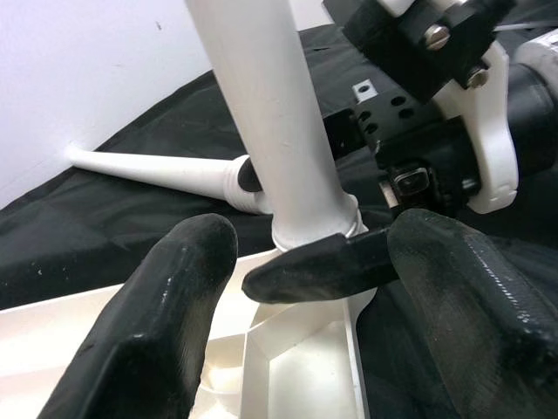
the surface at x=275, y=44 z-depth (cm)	14
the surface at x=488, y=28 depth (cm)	10
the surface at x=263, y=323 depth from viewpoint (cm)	17
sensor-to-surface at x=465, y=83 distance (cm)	11
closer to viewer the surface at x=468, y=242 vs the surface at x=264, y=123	surface at x=468, y=242
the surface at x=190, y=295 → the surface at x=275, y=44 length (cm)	11
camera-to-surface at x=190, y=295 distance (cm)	7
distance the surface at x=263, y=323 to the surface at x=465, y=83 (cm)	13
